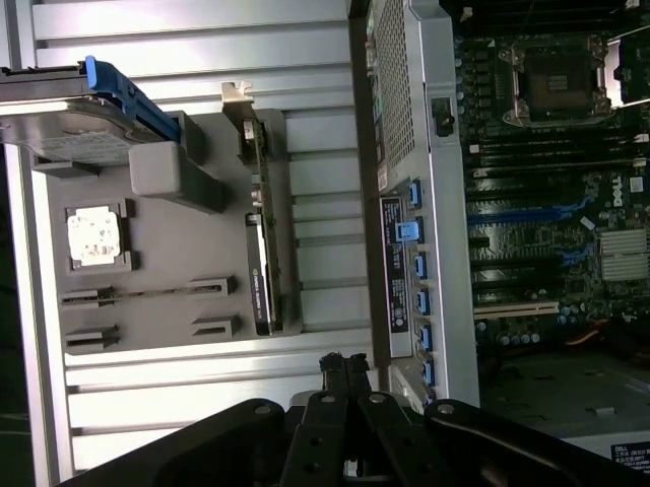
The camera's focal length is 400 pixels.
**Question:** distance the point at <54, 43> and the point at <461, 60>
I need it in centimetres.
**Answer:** Roughly 37.0 centimetres

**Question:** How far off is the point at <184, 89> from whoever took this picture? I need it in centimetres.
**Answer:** Roughly 36.6 centimetres

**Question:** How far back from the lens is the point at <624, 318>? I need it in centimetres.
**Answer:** Roughly 35.8 centimetres

